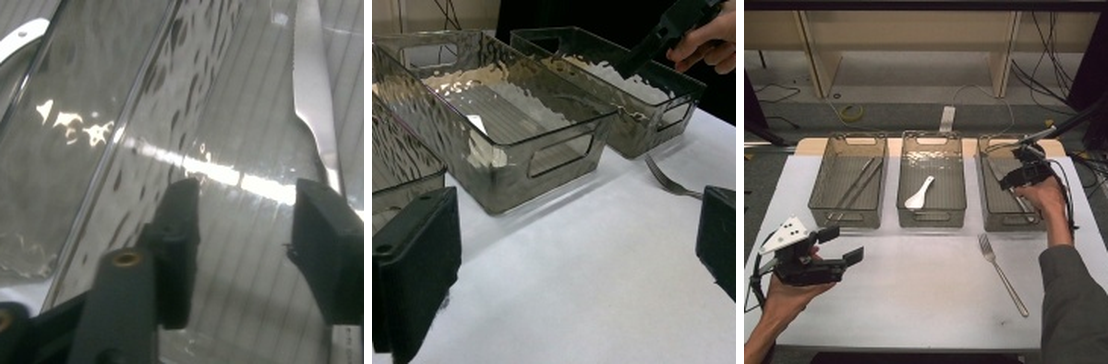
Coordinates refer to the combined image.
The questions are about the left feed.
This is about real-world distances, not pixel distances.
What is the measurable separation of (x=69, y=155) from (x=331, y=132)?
0.140 m

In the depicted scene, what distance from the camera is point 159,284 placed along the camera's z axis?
0.076m

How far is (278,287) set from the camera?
0.167 m

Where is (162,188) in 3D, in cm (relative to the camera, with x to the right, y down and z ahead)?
(-0.9, 0.4, 17.5)

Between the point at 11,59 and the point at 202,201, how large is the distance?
15.8 centimetres

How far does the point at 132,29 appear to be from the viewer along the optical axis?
0.191 m

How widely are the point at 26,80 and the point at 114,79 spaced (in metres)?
0.059

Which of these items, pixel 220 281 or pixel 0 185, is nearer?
pixel 0 185

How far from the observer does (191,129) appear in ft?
0.617

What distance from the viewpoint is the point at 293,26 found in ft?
0.646

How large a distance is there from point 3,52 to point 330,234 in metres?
0.232

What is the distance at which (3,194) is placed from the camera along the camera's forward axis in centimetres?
14.6

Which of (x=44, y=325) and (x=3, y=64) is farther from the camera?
(x=3, y=64)

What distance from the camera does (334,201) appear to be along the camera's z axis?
8.7 cm

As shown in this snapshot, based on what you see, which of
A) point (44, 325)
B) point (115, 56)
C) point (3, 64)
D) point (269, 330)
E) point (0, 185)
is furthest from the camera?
point (3, 64)

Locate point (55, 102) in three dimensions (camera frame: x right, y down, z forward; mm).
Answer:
(-56, -36, 155)

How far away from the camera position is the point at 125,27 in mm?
184
